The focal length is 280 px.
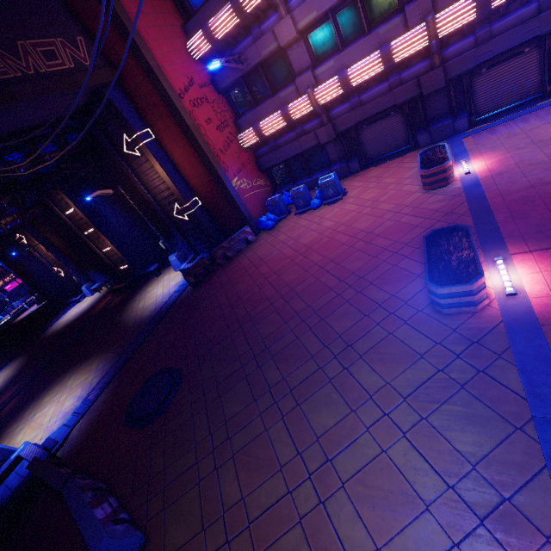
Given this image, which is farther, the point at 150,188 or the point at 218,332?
the point at 150,188

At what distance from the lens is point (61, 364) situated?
15336 mm

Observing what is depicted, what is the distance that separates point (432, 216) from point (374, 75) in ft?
25.8

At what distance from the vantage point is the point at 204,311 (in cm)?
1179

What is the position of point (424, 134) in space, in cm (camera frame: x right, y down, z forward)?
(716, -679, 1328)

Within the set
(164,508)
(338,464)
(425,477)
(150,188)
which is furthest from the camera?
(150,188)

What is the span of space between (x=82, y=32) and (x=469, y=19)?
15319 mm

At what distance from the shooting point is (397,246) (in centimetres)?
869

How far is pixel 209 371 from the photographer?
28.0 feet

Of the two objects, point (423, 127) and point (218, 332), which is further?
point (423, 127)

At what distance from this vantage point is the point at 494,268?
6.32 metres

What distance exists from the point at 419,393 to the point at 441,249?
327 cm

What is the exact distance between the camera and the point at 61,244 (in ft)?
77.8

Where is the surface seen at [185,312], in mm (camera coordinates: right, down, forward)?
(-4131, 1680, 12648)

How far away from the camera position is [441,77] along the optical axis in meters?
11.7

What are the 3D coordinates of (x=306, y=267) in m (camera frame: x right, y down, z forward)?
(1.19, -0.31, 10.41)

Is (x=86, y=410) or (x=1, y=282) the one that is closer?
(x=86, y=410)

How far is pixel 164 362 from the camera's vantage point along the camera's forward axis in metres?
10.2

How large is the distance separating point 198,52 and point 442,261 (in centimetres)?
1526

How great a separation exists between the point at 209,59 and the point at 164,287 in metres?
12.8

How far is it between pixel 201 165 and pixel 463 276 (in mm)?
12729

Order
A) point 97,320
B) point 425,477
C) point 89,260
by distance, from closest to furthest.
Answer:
1. point 425,477
2. point 97,320
3. point 89,260

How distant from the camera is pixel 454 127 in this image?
12719 millimetres
